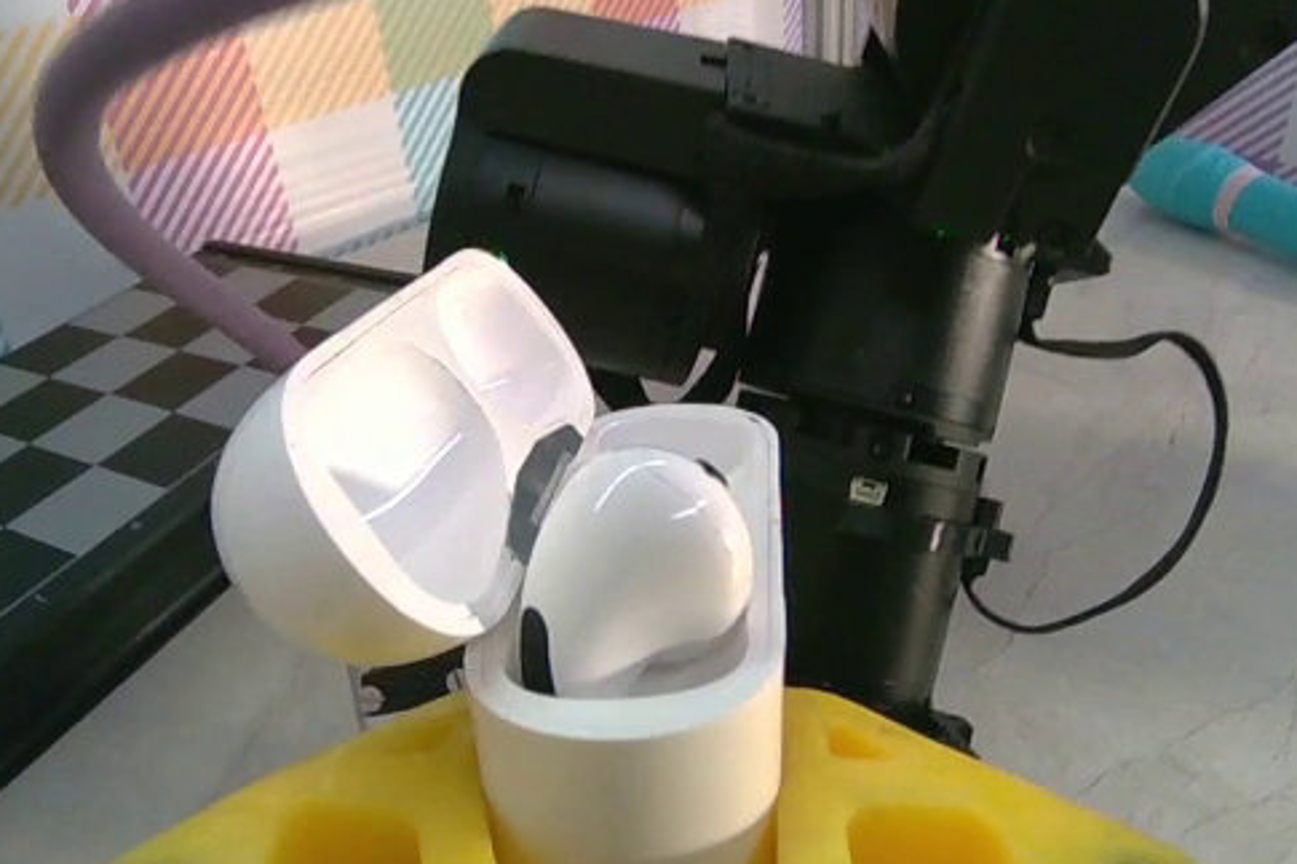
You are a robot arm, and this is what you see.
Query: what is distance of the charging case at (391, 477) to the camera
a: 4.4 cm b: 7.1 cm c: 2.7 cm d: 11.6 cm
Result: b
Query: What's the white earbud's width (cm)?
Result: 1.5 cm
